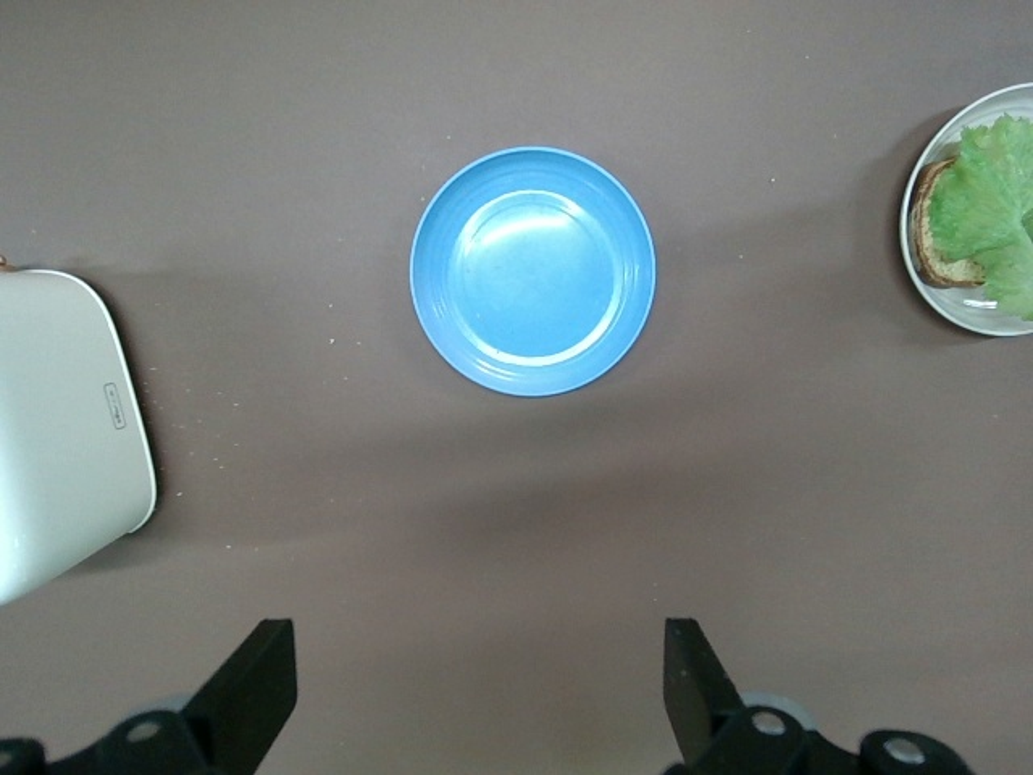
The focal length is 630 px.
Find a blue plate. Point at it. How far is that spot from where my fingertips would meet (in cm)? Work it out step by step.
Where the fingertips would meet: pixel (482, 630), depth ≈ 16.4 cm
Blue plate: pixel (533, 273), depth ≈ 51.9 cm
Ahead = object depth − fingertip depth = 51.9 − 16.4 = 35.5 cm
Right of the fingertips ≈ 2.0 cm
Down from the fingertips ≈ -16.2 cm
Straight-line distance = √(ahead² + right² + down²) = √(35.5² + 2.0² + (-16.2)²) = 39.1 cm
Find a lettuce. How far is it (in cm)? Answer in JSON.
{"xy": [980, 205], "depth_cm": 48.3}
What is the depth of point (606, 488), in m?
0.56
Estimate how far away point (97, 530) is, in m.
0.47
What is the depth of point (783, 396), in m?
0.55
